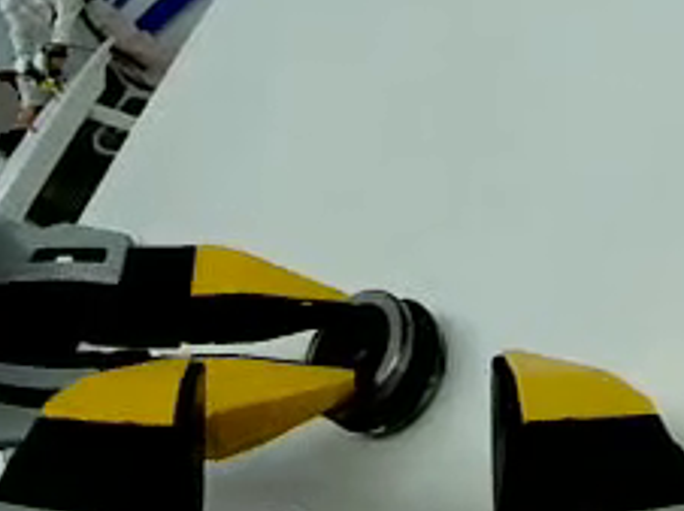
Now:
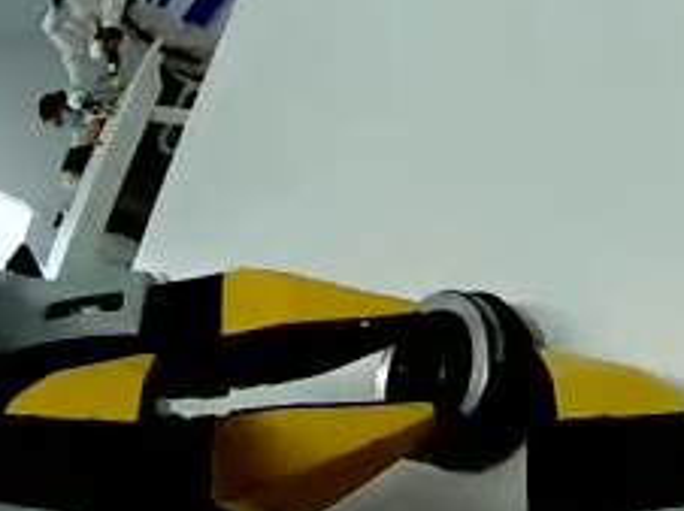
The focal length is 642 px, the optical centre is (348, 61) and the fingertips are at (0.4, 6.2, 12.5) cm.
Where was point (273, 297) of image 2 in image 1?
[235, 272]
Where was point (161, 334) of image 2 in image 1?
[138, 288]
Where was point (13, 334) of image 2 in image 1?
[0, 269]
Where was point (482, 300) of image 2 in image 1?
[403, 302]
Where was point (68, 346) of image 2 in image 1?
[52, 288]
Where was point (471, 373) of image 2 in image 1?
[384, 354]
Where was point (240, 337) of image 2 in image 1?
[204, 298]
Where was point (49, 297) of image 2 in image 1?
[37, 243]
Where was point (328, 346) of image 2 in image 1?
[273, 318]
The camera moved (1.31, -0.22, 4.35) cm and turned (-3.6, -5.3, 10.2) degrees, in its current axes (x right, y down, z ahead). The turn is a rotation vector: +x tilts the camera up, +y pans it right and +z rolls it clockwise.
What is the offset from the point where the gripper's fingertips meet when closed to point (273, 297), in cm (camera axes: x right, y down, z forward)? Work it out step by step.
Match in image 1: (235, 272)
Lens distortion: small
With the camera's turn undone = (235, 272) rotated by (3.6, 5.3, -10.2) degrees = (331, 238)
Shift in y = 238 - 297 = -59 px
Pixels from centre = 238 - 61 = 177 px
Depth = (focal length * move down - pixels from centre * move ahead) / shift = (642 * (-0.22) - 177 * 4.35) / (-59) = (-141.24 - 769.95) / (-59) = -911.19 / (-59) = 15.4 cm
Right of the camera ~ -1.9 cm
Down from the camera ~ 6.0 cm
From the fingertips = (right, down, depth) - fingertips = (-1.9, 6.0, 15.4) - (0.4, 6.2, 12.5) = (-2.3, -0.2, 2.9) cm
If I closed now, would that point be between the fingertips? no
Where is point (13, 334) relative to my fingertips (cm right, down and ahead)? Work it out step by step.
Match in image 1: (0, 269)
Lens distortion: too large to triangulate
Depth by eye ~ 14.6 cm
Right of the camera ~ -9.1 cm
Down from the camera ~ 7.4 cm
From the fingertips = (right, down, depth) - fingertips = (-9.1, 7.4, 14.6) - (0.4, 6.2, 12.5) = (-9.5, 1.2, 2.1) cm
If I closed now, would that point be between the fingertips? no
